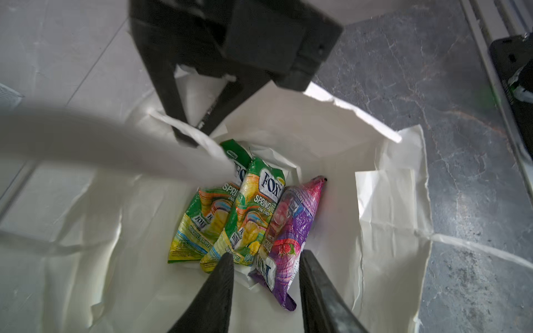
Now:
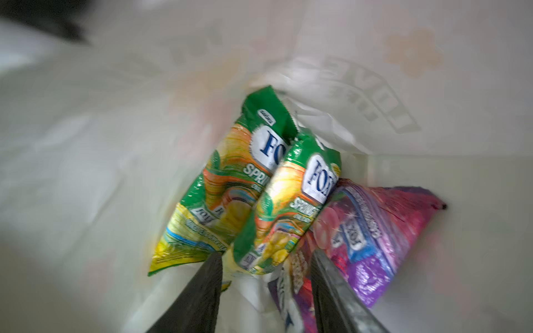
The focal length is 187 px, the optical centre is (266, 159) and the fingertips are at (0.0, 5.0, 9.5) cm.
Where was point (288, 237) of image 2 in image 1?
[257, 229]
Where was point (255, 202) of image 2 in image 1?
[232, 206]
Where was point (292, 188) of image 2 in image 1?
[253, 187]
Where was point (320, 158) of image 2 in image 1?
[267, 171]
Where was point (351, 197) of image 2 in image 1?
[291, 192]
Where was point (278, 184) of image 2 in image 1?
[245, 187]
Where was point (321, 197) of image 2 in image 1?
[273, 196]
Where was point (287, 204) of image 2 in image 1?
[252, 198]
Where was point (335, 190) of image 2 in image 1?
[283, 193]
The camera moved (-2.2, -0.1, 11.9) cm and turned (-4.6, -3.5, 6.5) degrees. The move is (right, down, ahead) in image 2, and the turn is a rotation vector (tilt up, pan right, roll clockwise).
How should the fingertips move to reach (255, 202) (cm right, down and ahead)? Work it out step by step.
Match in image 1: (232, 206)
Lens distortion: small
Corrected for the turn = (232, 206) rotated by (4.6, 3.5, -6.5) degrees = (249, 193)
Shift in y = 193 - 202 = -9 px, too small to triangulate
Depth by eye ~ 18.1 cm
Right of the camera ~ -1.0 cm
Down from the camera ~ 3.9 cm
From the fingertips = (right, down, depth) - fingertips = (-1.0, 3.9, 18.1) - (0.0, 5.0, 9.5) = (-1.0, -1.1, 8.6) cm
Is that point where the fingertips would close? no
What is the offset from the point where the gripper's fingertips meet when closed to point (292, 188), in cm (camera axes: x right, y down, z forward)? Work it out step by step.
Match in image 1: (253, 187)
Lens distortion: small
Corrected for the turn = (253, 187) rotated by (4.6, 3.5, -6.5) degrees = (267, 172)
Shift in x = 267 - 292 = -25 px
Pixels from centre = 267 - 266 = 1 px
Depth = (focal length * move right - pixels from centre * move ahead) / shift = (187 * (-2.2) - 1 * 11.9) / (-25) = (-411.4 - 11.9) / (-25) = -423.3 / (-25) = 16.9 cm
Right of the camera = (x - centre x) * depth / focal length = (292 - 266) * 16.9 / 187 = 2.3 cm
Down from the camera = (y - centre y) * depth / focal length = (188 - 159) * 16.9 / 187 = 2.6 cm
From the fingertips = (right, down, depth) - fingertips = (2.3, 2.6, 16.9) - (0.0, 5.0, 9.5) = (2.3, -2.4, 7.4) cm
Is that point where the fingertips would close? no
